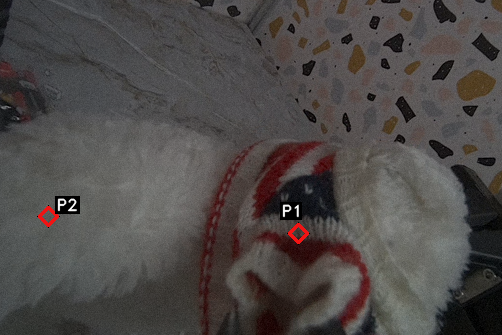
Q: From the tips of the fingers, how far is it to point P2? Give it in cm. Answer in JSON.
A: {"value_cm": 7.9}
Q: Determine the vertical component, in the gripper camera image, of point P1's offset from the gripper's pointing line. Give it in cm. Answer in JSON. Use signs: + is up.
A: {"up_cm": 1.8}
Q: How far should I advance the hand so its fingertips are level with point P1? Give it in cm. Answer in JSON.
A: {"value_cm": 1.9}
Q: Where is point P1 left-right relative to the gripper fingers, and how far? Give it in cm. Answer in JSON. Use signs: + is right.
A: {"right_cm": 0.7}
